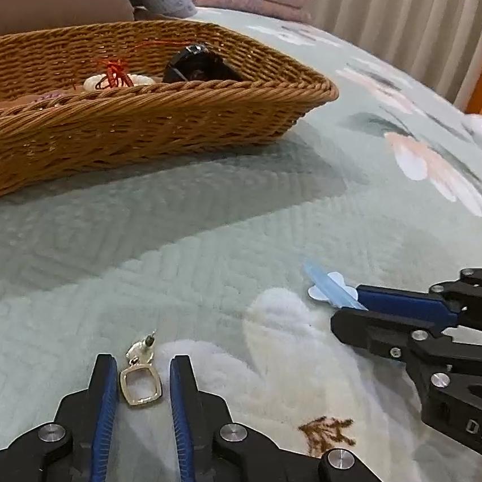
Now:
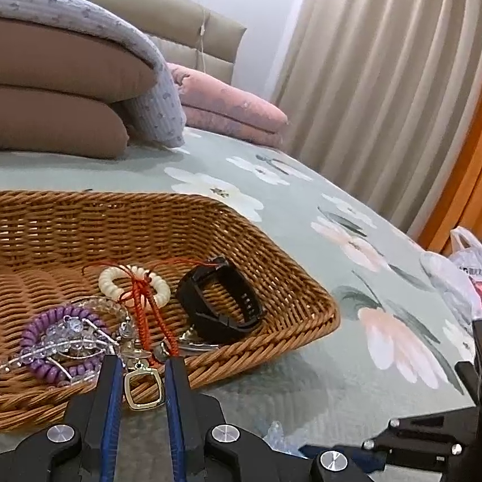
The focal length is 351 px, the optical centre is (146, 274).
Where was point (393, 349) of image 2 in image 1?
[426, 168]
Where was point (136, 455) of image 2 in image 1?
[112, 209]
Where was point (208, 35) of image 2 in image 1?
out of view
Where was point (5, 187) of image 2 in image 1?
hidden
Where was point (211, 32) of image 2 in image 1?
out of view
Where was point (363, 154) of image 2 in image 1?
[397, 28]
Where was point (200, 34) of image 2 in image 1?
out of view
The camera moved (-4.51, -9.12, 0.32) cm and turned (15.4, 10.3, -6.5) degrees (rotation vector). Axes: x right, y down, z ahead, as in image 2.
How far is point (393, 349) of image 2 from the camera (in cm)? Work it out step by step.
In image 1: (426, 168)
Lens distortion: too large to triangulate
Depth by eye ~ 35.2 cm
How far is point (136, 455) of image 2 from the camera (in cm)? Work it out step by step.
In image 1: (112, 209)
Lens distortion: too large to triangulate
Depth by eye ~ 18.0 cm
